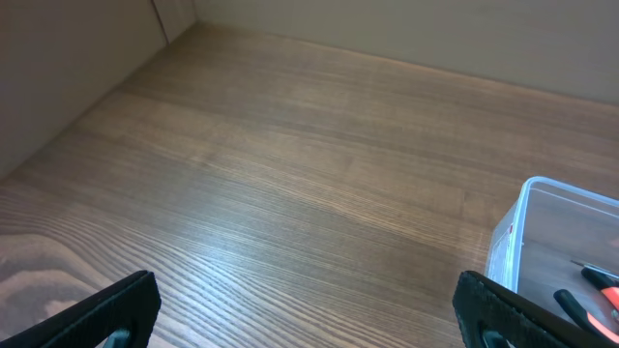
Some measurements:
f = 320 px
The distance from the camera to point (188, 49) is 66 cm.
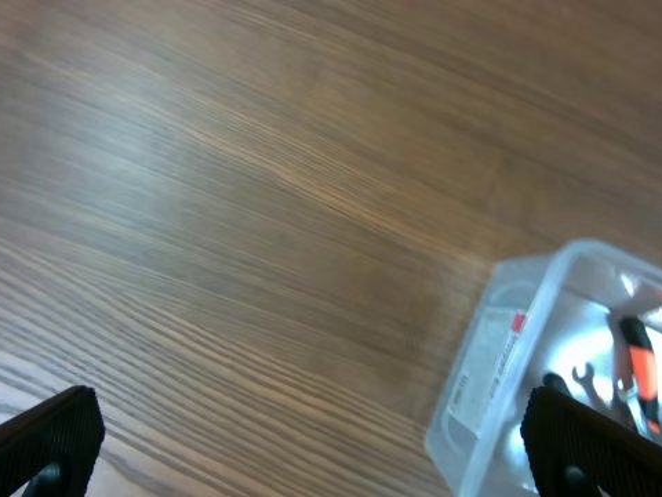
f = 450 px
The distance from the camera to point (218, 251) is 33 cm.
